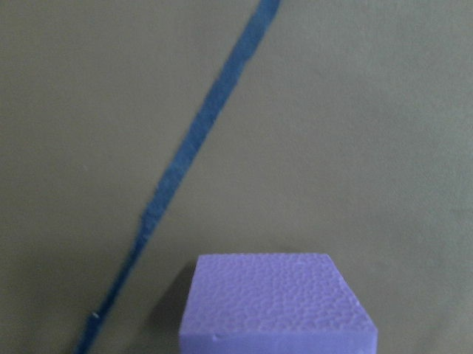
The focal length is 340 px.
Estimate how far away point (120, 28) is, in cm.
16.3
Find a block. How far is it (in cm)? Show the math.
Location: (259, 302)
Edge pixels: (186, 303), (360, 303)
Apparent size = 360 - 186 = 174 px
Physical size ≈ 5.8 cm
Distance from the camera = focal length · physical size / apparent size = 340 · 5.8 / 174 = 11.3 cm
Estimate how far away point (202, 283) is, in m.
0.128
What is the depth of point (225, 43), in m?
0.164
